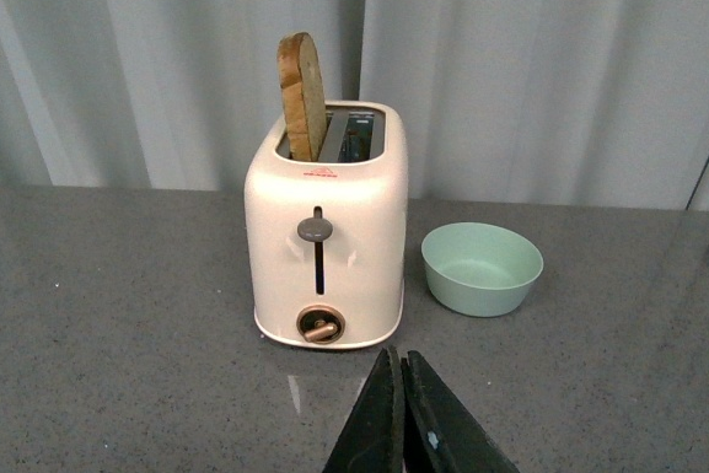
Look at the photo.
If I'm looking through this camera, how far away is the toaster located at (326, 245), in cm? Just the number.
35.2
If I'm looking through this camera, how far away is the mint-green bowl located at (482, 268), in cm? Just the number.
53.1
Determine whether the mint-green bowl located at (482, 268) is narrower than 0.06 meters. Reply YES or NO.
NO
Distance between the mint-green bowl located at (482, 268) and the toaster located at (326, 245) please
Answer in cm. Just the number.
24.1
